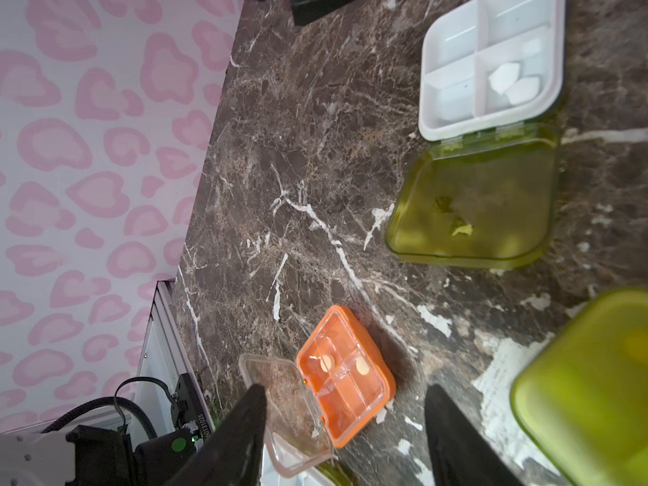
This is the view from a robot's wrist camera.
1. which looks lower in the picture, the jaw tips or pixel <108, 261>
The jaw tips.
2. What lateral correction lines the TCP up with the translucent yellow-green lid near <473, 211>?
7.2 centimeters to the right.
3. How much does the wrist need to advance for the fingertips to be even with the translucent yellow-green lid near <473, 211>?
8.1 centimeters.
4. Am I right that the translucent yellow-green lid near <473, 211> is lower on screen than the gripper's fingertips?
No.
